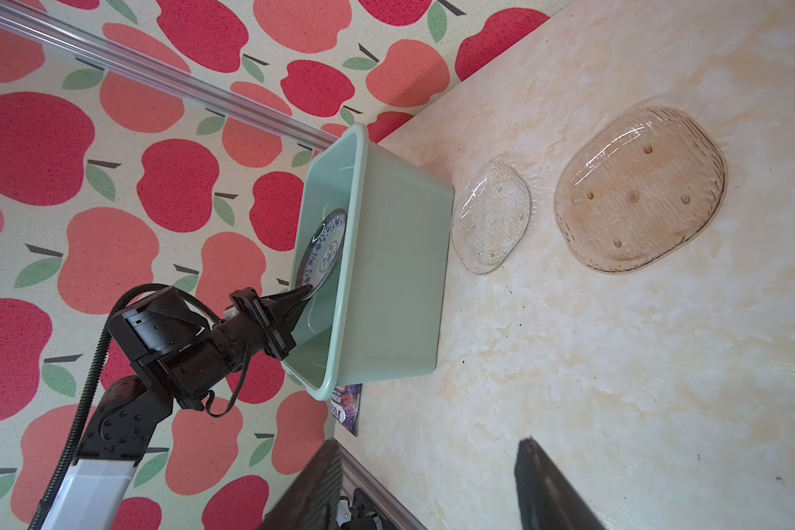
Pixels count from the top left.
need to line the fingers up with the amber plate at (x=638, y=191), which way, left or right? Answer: right
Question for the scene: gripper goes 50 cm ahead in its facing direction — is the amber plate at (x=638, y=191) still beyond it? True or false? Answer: false
